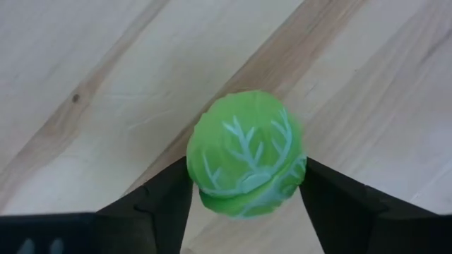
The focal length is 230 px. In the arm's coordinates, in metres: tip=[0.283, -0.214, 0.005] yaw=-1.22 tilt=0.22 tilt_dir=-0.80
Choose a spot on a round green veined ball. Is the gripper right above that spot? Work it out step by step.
Round green veined ball: pixel (247, 157)
Where the gripper would land: (248, 169)
Offset right in the image: about -0.009 m
Offset up in the image: about 0.016 m
Image right, in the arm's axes = (cos(yaw), sin(yaw)) = (cos(-1.22), sin(-1.22)) = (0.344, -0.939)
Image up, in the arm's axes = (-sin(yaw), cos(yaw)) = (0.939, 0.344)
Move = offset right * image right + offset up * image up = -0.009 * (0.344, -0.939) + 0.016 * (0.939, 0.344) = (0.012, 0.014) m
Target = tip + move = (0.283, -0.214) + (0.012, 0.014) = (0.295, -0.200) m
Distance to move = sqrt(0.012^2 + 0.014^2) = 0.018 m
Lined up (within 0.02 m)? 0.018 < 0.02, so yes
